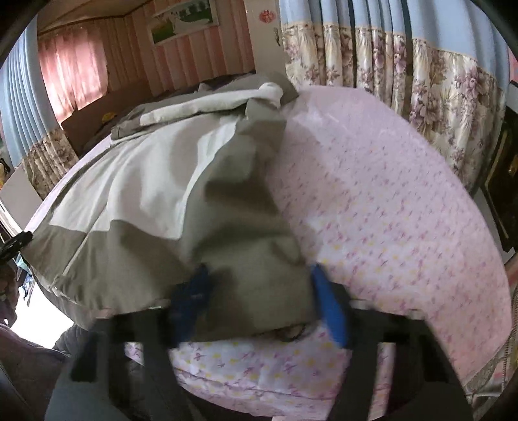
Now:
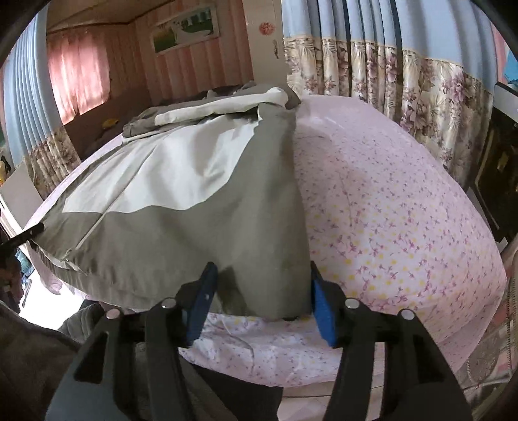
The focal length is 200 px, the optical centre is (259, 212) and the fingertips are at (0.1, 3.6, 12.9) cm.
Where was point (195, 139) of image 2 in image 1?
[176, 141]
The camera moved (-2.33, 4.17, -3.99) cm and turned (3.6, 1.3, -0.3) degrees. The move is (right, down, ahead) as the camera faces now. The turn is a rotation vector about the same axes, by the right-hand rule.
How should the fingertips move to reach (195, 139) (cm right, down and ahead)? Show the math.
In image 1: (176, 141)
Lens distortion: too large to triangulate
Depth: about 27.6 cm
Right of the camera: about -9.7 cm
Down from the camera: about -11.1 cm
From the fingertips = (right, down, depth) - fingertips = (-9.7, -11.1, 27.6) - (0.1, 3.6, 12.9) = (-9.8, -14.7, 14.7) cm
Would closing now pinch that exact spot? no
